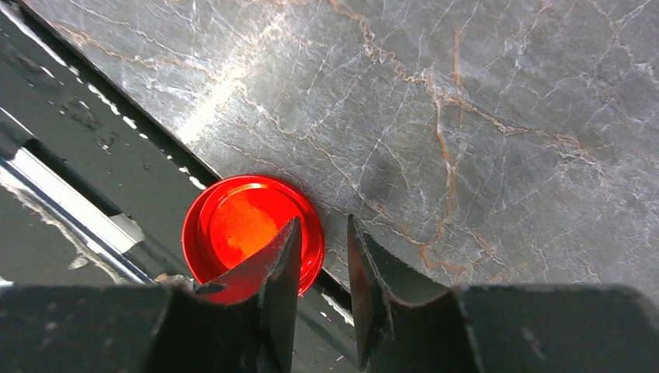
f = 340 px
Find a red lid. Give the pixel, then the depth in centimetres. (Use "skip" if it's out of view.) (234, 221), 16.1 cm
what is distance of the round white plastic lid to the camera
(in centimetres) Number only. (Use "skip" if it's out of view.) skip
